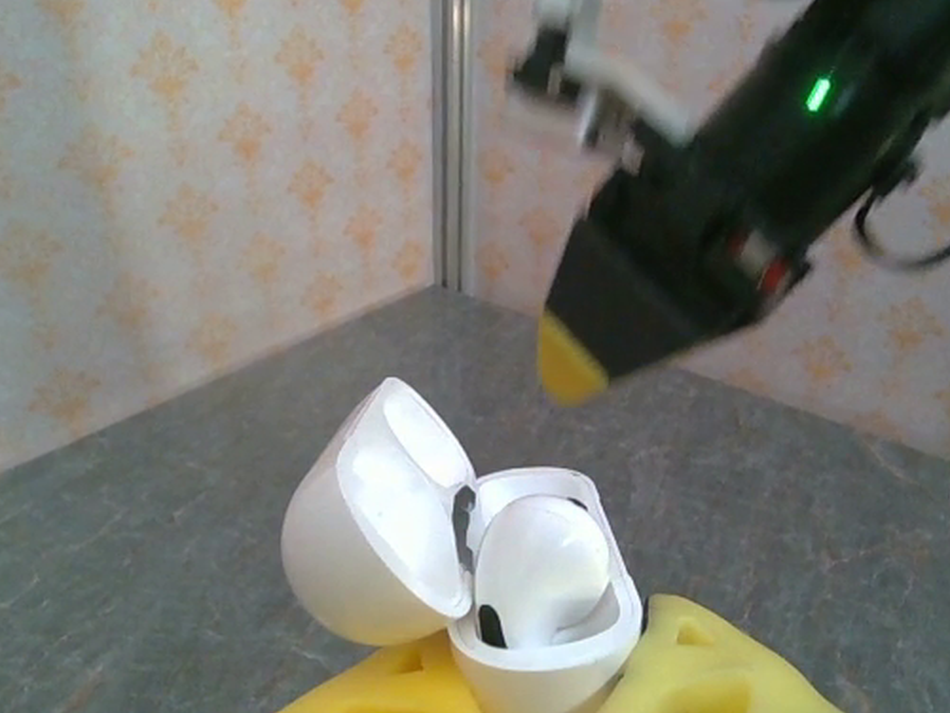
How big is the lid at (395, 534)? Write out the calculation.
Actual size ≈ 2.2 cm
Edges: (320, 459), (470, 609)
Apparent size = √((470 - 320)² + (609 - 459)²) = 212 px
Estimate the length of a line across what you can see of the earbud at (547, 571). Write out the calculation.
Actual size ≈ 1.4 cm
Edges: (475, 571), (607, 571)
Apparent size = 607 - 475 = 132 px
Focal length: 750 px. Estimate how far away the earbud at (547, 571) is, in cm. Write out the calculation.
Depth = focal length × actual size / apparent size = 750 × 1.4 / 132 = 8.0 cm
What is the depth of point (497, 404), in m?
0.722
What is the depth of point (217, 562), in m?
0.519
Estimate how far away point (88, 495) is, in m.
0.569
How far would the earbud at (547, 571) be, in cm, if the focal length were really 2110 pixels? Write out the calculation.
Depth = focal length × actual size / apparent size = 2110 × 1.4 / 132 = 22.4 cm
